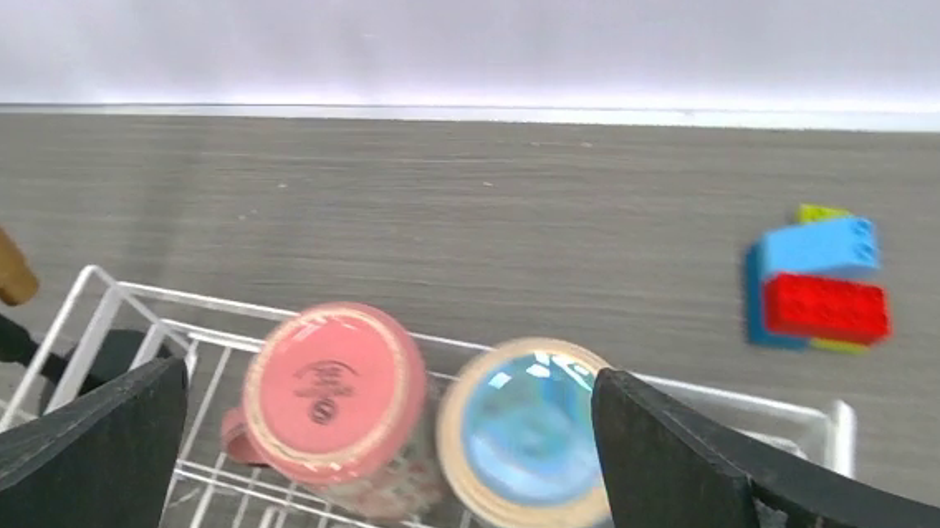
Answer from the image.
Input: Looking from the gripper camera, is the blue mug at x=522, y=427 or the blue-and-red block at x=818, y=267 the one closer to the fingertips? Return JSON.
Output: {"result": "blue mug"}
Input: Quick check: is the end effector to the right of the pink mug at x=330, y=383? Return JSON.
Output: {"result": true}
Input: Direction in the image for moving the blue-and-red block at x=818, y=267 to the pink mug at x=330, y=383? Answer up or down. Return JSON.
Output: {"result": "down"}
